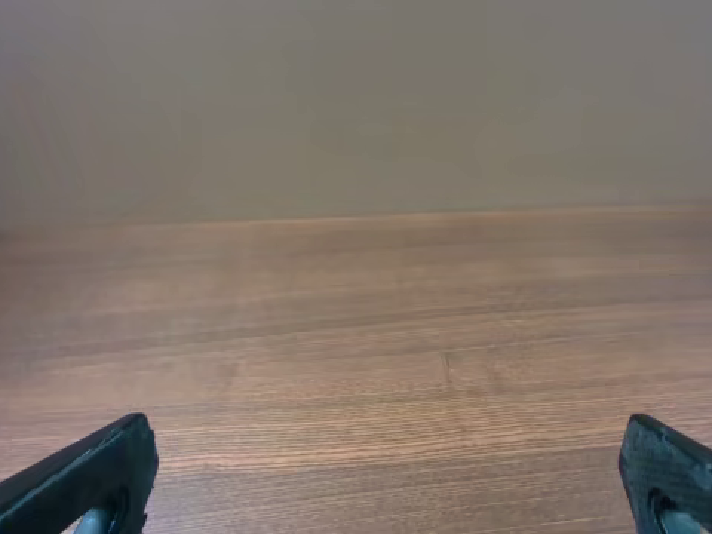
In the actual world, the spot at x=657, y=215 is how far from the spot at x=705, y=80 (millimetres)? 166
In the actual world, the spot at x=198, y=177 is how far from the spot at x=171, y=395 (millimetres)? 310
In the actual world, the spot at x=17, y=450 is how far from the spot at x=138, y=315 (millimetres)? 145
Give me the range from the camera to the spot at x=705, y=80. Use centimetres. 53.6
